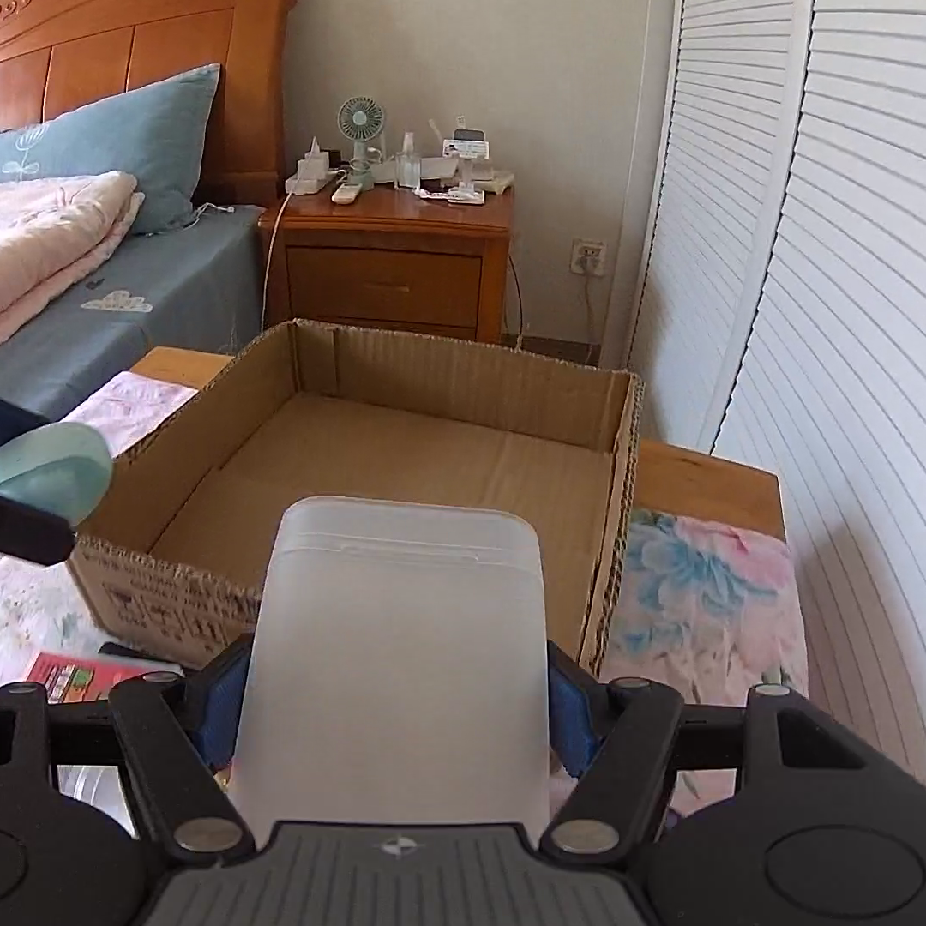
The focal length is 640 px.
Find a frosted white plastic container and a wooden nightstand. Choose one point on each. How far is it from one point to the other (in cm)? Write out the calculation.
Frosted white plastic container: at (399, 661), depth ≈ 11.5 cm
Wooden nightstand: at (395, 258), depth ≈ 112.8 cm
Difference across the image ≈ 48.3 cm
Depth difference = 112.8 − 11.5 = 101.3 cm
Straight-line distance = √(difference across the image² + depth difference²) = √(48.3² + 101.3²) = 112.2 cm
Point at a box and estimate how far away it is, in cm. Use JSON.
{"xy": [421, 464], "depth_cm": 41.5}
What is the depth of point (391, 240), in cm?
110.2
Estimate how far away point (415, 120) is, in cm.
128.4
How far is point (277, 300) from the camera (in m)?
1.22
